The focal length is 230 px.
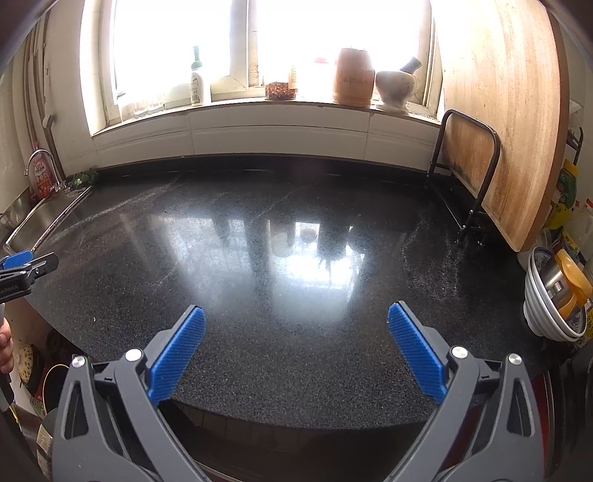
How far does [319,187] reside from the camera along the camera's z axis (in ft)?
1.59

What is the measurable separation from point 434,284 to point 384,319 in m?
0.11

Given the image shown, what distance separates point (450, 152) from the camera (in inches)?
16.50

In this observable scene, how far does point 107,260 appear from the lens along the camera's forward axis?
1.001 feet

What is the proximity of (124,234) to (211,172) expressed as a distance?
0.902ft

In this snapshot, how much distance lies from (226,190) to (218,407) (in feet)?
1.37

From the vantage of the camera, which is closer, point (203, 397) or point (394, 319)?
point (394, 319)

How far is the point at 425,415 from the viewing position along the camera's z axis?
162 mm

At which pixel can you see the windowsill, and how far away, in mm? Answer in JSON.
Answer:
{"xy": [238, 102], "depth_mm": 454}

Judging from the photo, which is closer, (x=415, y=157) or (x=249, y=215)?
(x=249, y=215)

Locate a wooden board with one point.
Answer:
(508, 122)

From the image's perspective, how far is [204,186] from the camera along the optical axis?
19.18 inches

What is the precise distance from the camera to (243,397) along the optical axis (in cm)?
18.6

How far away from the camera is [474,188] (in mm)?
347

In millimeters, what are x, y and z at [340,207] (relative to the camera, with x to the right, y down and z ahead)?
(81, -69, 431)

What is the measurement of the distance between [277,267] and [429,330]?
0.825 ft

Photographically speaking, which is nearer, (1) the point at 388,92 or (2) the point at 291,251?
(2) the point at 291,251

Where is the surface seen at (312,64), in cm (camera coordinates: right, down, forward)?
(3.6, -43.7, 43.0)

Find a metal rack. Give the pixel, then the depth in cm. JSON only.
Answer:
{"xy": [467, 177], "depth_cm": 36.8}

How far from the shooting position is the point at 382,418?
168 millimetres
